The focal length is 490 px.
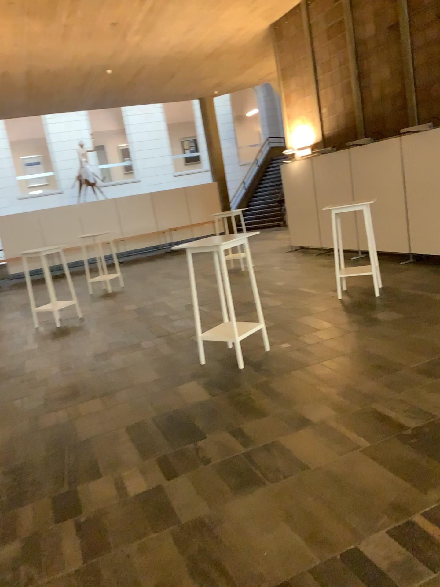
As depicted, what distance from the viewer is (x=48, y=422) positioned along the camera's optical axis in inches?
155

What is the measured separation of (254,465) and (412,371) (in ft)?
5.25

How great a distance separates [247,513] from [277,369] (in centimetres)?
188

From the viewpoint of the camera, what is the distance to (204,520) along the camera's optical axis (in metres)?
2.45

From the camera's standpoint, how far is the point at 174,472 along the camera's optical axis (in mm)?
2924

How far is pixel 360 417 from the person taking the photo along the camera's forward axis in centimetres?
319

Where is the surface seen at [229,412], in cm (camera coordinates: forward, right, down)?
(359, 8, 92)

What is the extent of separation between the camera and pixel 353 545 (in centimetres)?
212

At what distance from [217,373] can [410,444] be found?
6.41ft

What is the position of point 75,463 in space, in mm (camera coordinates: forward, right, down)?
(3234, -950, 1167)

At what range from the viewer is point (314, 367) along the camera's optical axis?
416 centimetres

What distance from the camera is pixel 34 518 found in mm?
2727

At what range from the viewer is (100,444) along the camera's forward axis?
11.2ft

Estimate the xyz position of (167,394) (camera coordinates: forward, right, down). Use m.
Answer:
(4.11, -0.43, 0.90)

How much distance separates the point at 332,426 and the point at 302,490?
68cm

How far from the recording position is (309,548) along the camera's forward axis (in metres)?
2.15

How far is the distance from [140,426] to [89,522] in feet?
3.39
